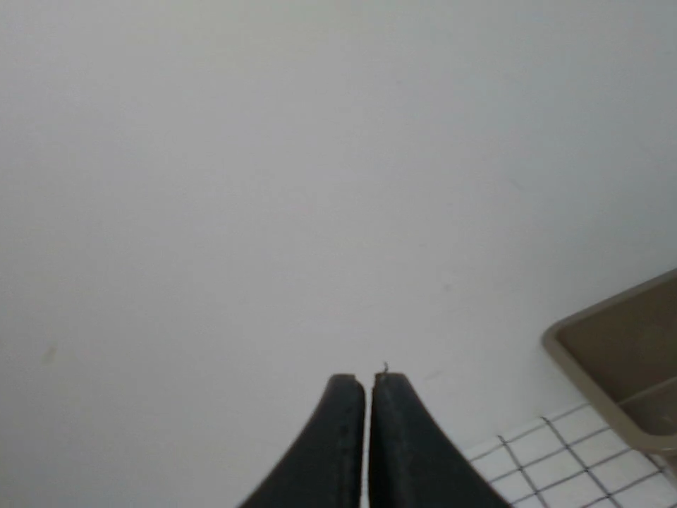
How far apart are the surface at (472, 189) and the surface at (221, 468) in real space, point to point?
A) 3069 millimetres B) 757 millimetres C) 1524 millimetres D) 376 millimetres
D
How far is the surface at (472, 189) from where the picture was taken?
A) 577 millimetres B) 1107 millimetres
A
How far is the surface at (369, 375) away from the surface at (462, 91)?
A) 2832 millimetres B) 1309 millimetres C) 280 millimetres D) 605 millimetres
C
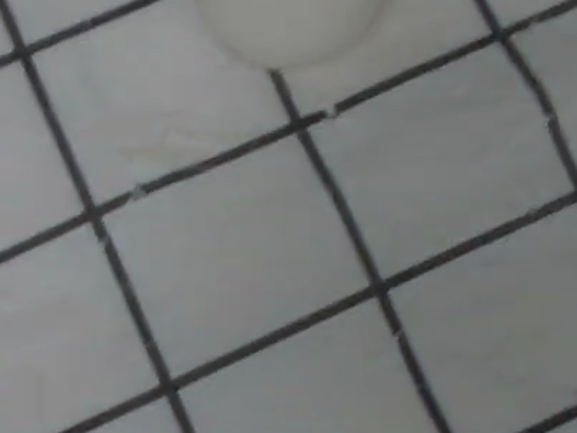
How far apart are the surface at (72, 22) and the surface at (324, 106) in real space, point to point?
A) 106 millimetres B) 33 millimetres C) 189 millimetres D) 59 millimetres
D
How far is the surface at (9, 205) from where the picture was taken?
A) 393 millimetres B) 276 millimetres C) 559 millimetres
B
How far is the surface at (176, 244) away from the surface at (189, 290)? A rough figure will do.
10 millimetres.
